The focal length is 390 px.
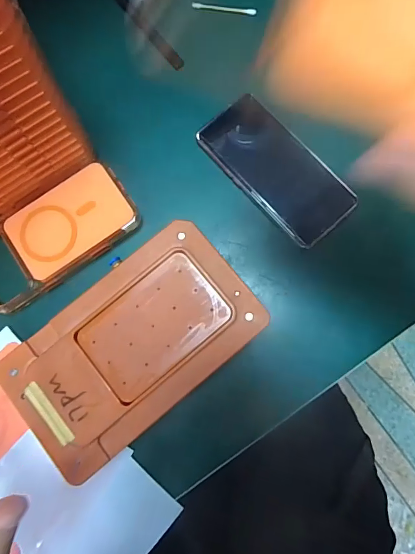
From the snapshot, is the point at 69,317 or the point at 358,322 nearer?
the point at 69,317

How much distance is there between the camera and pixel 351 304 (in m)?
0.385

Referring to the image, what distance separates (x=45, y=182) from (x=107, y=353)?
0.175 meters

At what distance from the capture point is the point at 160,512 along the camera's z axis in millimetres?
357

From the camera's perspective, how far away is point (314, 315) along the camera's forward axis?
38.4 cm

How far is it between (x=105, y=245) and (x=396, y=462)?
3.519 feet

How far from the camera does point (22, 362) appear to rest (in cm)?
31.0

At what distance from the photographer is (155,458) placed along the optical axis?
1.195 feet

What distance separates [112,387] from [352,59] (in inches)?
10.33

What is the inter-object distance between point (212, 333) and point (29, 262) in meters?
0.190

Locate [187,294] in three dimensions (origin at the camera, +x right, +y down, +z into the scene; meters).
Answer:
(-0.016, 0.013, 0.313)

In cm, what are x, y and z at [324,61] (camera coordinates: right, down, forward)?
(4.1, -7.4, 13.2)

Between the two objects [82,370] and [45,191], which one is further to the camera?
[45,191]

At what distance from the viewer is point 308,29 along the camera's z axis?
12.7cm

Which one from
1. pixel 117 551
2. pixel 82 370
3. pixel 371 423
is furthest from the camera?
pixel 371 423

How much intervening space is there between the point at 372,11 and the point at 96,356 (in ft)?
0.897

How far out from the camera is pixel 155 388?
30.5 cm

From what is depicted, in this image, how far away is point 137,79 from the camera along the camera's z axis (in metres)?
0.424

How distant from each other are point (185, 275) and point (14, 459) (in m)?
0.232

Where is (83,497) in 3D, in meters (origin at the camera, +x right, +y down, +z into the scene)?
(-0.110, 0.195, 0.355)

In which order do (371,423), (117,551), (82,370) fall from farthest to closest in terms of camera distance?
(371,423)
(117,551)
(82,370)

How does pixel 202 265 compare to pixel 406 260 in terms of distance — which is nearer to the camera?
pixel 202 265

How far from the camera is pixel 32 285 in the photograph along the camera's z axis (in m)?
0.363
